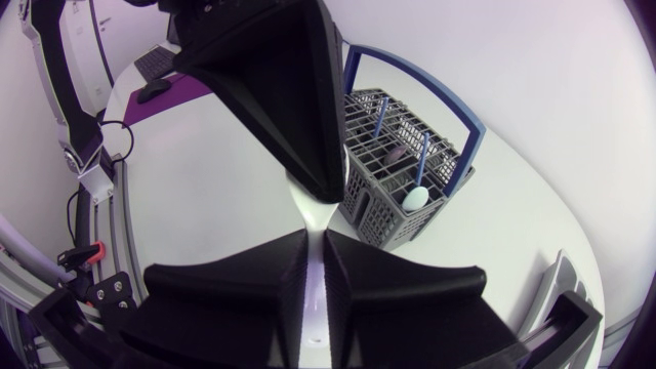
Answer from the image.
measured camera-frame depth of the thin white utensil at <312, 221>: 10 centimetres
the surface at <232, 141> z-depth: 44 centimetres
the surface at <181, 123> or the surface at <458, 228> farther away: the surface at <181, 123>
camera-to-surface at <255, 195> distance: 36 centimetres
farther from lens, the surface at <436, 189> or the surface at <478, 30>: the surface at <478, 30>
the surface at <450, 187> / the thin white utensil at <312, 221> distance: 19 centimetres
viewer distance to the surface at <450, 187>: 22 centimetres
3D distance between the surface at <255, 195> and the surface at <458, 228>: 34 centimetres
